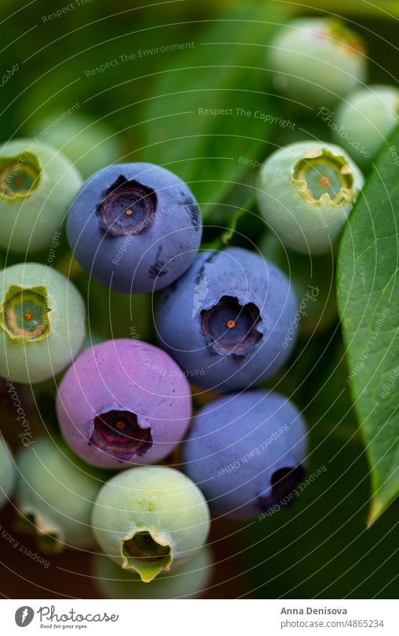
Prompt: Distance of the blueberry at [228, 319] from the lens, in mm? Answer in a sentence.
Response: The distance from the camera to the blueberry at [228, 319] is 99 mm.

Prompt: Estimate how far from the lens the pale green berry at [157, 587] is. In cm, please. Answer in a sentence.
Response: From the viewpoint of this photo, the pale green berry at [157, 587] is 11.1 cm away.

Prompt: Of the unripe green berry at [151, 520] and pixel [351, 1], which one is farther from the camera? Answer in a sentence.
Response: Of pixel [351, 1] and the unripe green berry at [151, 520], the one with the larger depth is pixel [351, 1].

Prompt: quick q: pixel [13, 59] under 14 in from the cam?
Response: yep

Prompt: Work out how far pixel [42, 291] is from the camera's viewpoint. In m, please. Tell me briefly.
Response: The camera sees pixel [42, 291] at a depth of 0.098 m.

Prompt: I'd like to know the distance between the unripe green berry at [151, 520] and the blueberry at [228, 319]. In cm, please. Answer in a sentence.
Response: Going straight from the unripe green berry at [151, 520] to the blueberry at [228, 319] covers 2.2 cm.

